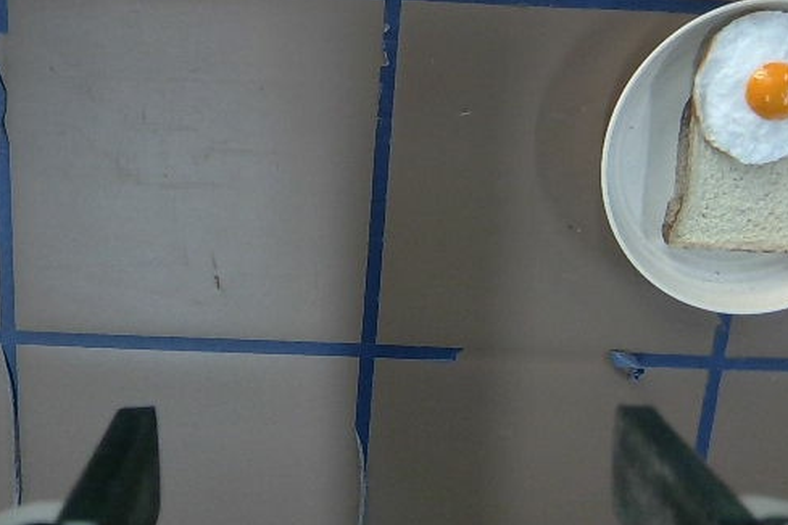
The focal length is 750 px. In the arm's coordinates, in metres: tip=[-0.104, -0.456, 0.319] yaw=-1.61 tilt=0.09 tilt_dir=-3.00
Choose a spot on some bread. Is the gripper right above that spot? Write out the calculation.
Bread: pixel (774, 206)
Going straight down, the gripper lands at: (333, 149)
Gap right in the image ≈ 0.280 m
Gap up in the image ≈ -0.038 m
Image right, in the arm's axes = (cos(yaw), sin(yaw)) = (cos(-1.61), sin(-1.61)) = (-0.039, -0.999)
Image up, in the arm's axes = (-sin(yaw), cos(yaw)) = (0.999, -0.039)
Move = gap right × image right + gap up × image up = 0.280 × (-0.039, -0.999) + (-0.038) × (0.999, -0.039) = (-0.049, -0.278) m
Goal = tip + move = (-0.104, -0.456) + (-0.049, -0.278) = (-0.153, -0.734) m
Distance to move = √((-0.049)² + (-0.278)²) = 0.282 m
Lined up (within 0.02 m)? 0.282 ≥ 0.02, so no
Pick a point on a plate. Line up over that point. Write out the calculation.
Plate: pixel (724, 282)
Going straight down, the gripper lands at: (333, 149)
Gap right in the image ≈ 0.259 m
Gap up in the image ≈ -0.093 m
Image right, in the arm's axes = (cos(yaw), sin(yaw)) = (cos(-1.61), sin(-1.61)) = (-0.039, -0.999)
Image up, in the arm's axes = (-sin(yaw), cos(yaw)) = (0.999, -0.039)
Move = gap right × image right + gap up × image up = 0.259 × (-0.039, -0.999) + (-0.093) × (0.999, -0.039) = (-0.103, -0.255) m
Goal = tip + move = (-0.104, -0.456) + (-0.103, -0.255) = (-0.207, -0.711) m
Distance to move = √((-0.103)² + (-0.255)²) = 0.275 m
Lined up already (within 0.02 m)? 0.275 ≥ 0.02, so no
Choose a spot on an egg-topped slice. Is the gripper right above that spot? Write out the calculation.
Egg-topped slice: pixel (763, 82)
Going straight down, the gripper lands at: (333, 149)
Gap right in the image ≈ 0.256 m
Gap up in the image ≈ 0.042 m
Image right, in the arm's axes = (cos(yaw), sin(yaw)) = (cos(-1.61), sin(-1.61)) = (-0.039, -0.999)
Image up, in the arm's axes = (-sin(yaw), cos(yaw)) = (0.999, -0.039)
Move = gap right × image right + gap up × image up = 0.256 × (-0.039, -0.999) + 0.042 × (0.999, -0.039) = (0.032, -0.257) m
Goal = tip + move = (-0.104, -0.456) + (0.032, -0.257) = (-0.072, -0.713) m
Distance to move = √(0.032² + (-0.257)²) = 0.259 m
Lined up (within 0.02 m)? 0.259 ≥ 0.02, so no
